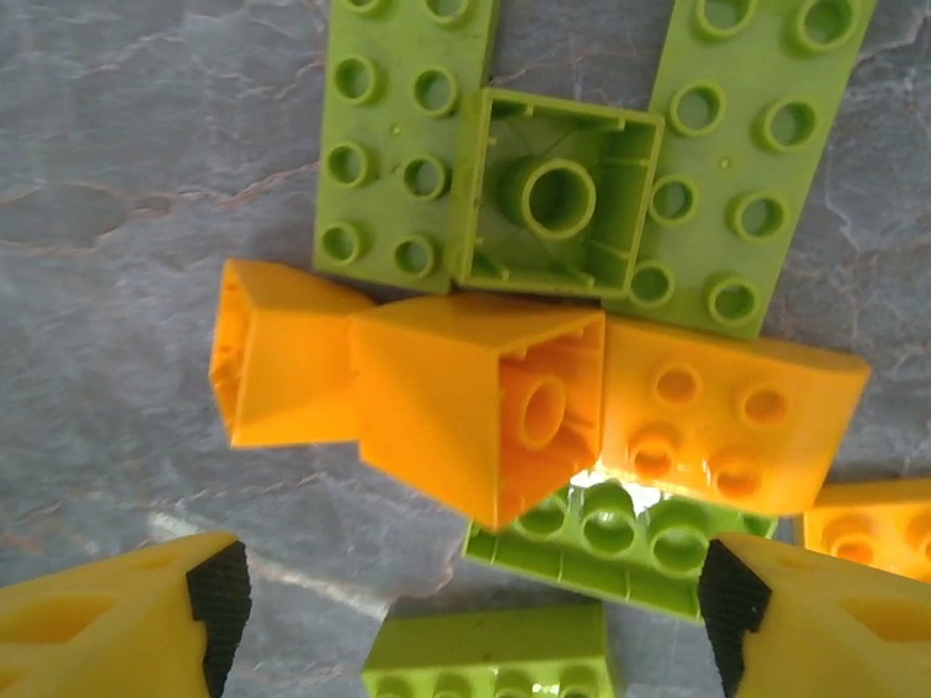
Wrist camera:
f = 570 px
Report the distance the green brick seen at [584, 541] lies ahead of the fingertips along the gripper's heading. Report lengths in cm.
2.9 cm.

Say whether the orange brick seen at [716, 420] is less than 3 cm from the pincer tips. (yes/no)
No.

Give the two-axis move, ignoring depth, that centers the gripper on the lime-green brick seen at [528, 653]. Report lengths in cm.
Right by 1.4 cm / down by 5.6 cm.

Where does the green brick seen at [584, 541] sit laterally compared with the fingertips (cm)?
Right by 2.5 cm.

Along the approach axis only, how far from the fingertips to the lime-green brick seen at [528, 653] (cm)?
2.3 cm.

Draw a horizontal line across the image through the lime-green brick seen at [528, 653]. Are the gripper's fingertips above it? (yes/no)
Yes.

